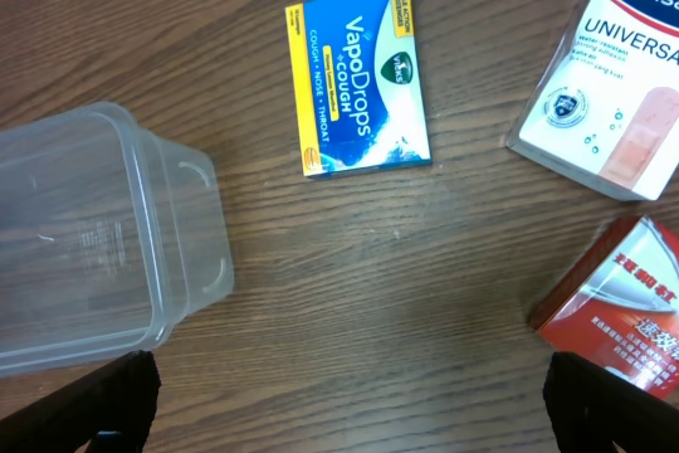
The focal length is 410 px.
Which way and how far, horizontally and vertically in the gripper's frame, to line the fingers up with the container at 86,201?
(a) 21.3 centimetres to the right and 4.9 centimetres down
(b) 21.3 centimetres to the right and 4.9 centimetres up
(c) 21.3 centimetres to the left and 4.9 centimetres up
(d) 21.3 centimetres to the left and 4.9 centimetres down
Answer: d
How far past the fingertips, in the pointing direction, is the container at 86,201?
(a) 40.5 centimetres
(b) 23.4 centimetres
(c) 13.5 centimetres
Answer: b
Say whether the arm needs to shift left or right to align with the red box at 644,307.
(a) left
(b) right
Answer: b
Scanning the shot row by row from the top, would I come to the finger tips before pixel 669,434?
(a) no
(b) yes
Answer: b
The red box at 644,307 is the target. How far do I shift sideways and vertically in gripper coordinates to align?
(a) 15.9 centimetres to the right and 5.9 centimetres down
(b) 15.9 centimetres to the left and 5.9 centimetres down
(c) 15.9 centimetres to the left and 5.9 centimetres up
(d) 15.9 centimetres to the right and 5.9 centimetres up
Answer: a
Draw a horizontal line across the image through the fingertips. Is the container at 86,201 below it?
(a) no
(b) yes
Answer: a
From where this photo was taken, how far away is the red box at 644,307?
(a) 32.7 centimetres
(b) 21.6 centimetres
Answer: b
